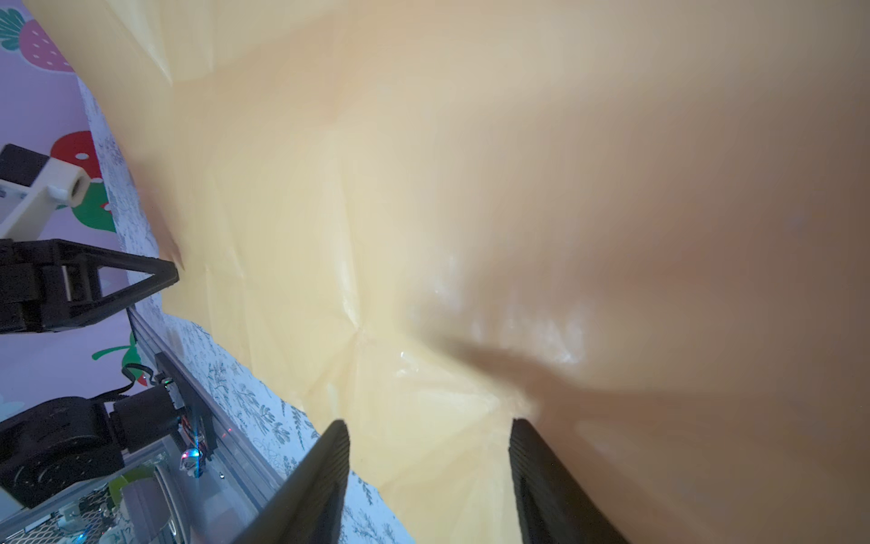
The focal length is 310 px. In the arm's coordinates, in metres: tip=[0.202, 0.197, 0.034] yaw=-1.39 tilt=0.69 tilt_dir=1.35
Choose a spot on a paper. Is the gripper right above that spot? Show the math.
Paper: pixel (485, 212)
Spot straight below the gripper: (472, 399)
Gap right in the picture ~ 0.005 m
Gap up in the picture ~ 0.065 m
Picture right, in the arm's axes = (cos(yaw), sin(yaw)) = (cos(-1.39), sin(-1.39)) = (0.180, -0.984)
Picture up, in the arm's axes = (-sin(yaw), cos(yaw)) = (0.984, 0.180)
Move = gap right * picture right + gap up * picture up = 0.005 * (0.180, -0.984) + 0.065 * (0.984, 0.180) = (0.065, 0.007) m
Target = tip + move = (0.202, 0.197) + (0.065, 0.007) = (0.267, 0.204) m
Length of the move = sqrt(0.065**2 + 0.007**2) = 0.065 m
Lined up (within 0.02 m)? 0.065 >= 0.02, so no
